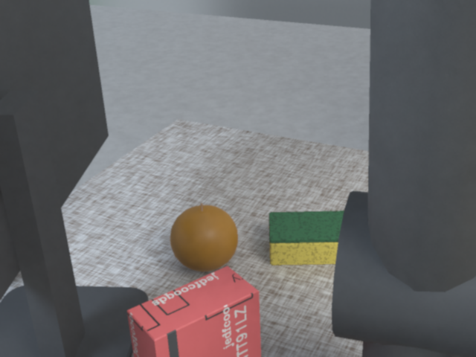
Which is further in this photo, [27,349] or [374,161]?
[27,349]

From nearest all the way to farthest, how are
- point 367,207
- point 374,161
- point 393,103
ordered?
1. point 393,103
2. point 374,161
3. point 367,207

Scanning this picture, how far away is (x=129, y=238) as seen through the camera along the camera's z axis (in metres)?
0.868

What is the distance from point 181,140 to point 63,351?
569mm

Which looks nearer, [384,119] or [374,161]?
[384,119]

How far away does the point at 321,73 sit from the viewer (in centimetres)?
395.3

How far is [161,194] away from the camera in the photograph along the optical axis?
972 mm

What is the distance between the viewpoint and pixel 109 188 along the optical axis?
99.5 cm

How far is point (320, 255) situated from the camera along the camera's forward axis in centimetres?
78.9

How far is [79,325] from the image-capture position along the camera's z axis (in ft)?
2.206

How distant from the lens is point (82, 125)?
0.752m

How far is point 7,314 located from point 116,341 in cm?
13.8

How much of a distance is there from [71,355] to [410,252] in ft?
1.288

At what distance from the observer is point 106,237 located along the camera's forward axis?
87.2 centimetres

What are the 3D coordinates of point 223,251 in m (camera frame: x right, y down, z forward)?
(-0.017, 0.085, 0.761)

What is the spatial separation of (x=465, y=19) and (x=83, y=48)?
1.832 feet

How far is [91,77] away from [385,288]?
0.492m

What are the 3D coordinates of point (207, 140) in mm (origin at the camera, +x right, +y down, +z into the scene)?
(-52, -65, 1136)

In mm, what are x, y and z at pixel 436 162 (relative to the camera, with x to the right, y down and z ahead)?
(102, -8, 335)

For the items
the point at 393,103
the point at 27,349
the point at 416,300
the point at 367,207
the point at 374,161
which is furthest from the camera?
the point at 27,349

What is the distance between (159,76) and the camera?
4.027m

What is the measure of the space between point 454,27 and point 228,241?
1.687 feet

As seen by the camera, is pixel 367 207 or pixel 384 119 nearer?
pixel 384 119
